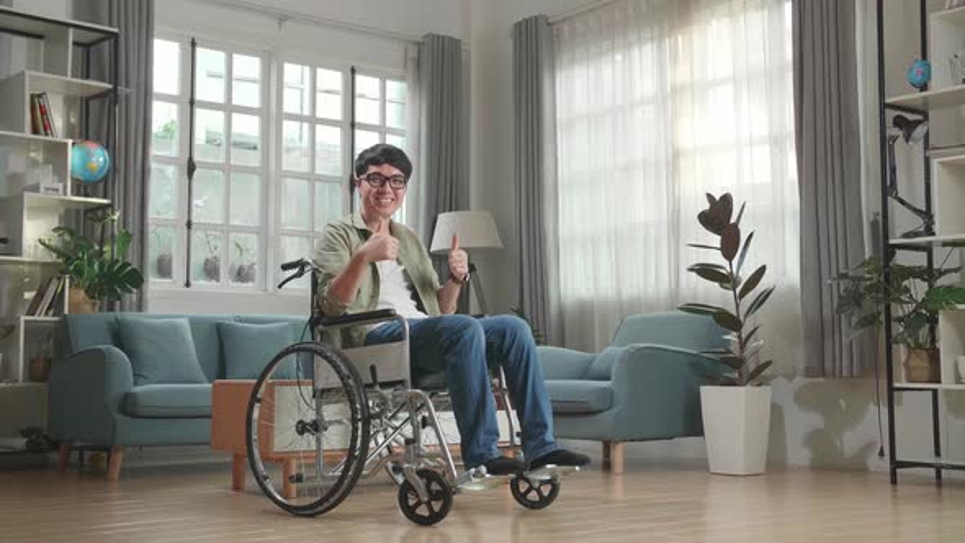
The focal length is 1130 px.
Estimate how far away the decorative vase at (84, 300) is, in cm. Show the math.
Opposite edges: (68, 304), (99, 304)
Real size ≈ 14.3 cm
Size in the image = 99 - 68 = 31 px
Depth = focal length × real size / size in the image = 1130 × 14.3 / 31 = 521.3 cm
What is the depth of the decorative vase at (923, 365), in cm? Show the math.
Opposite edges: (903, 365), (939, 365)
Real size ≈ 13.5 cm
Size in the image = 939 - 903 = 36 px
Depth = focal length × real size / size in the image = 1130 × 13.5 / 36 = 423.8 cm
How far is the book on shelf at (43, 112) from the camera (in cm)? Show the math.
Opposite edges: (42, 92), (44, 136)
Real size ≈ 20.5 cm
Size in the image = √((44 - 42)² + (136 - 92)²) = 44 px
Depth = focal length × real size / size in the image = 1130 × 20.5 / 44 = 526.5 cm
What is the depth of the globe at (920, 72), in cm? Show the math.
Opposite edges: (920, 58), (920, 90)
Real size ≈ 12.0 cm
Size in the image = 90 - 58 = 32 px
Depth = focal length × real size / size in the image = 1130 × 12.0 / 32 = 423.8 cm
